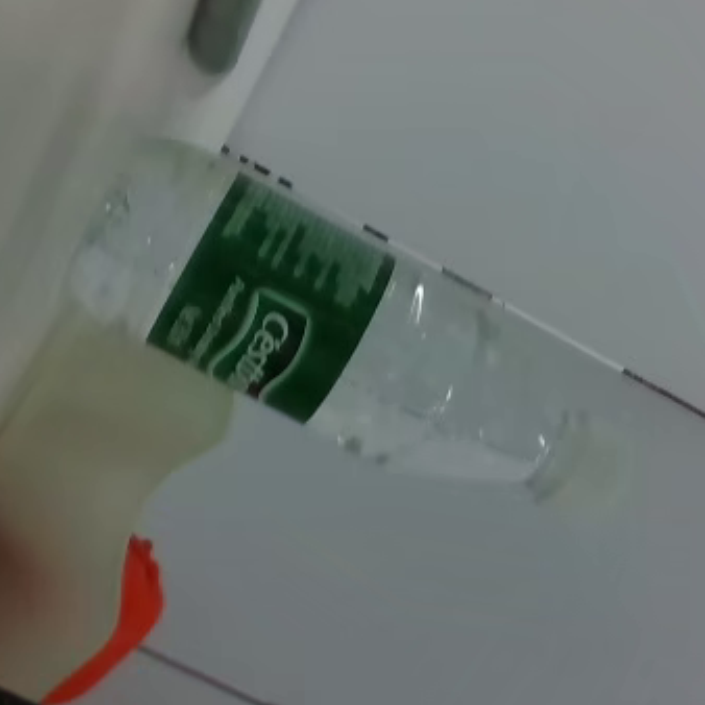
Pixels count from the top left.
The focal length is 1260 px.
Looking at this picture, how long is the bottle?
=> 16.9 centimeters.
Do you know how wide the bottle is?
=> 5.9 centimeters.
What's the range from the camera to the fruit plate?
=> 38.4 centimeters.
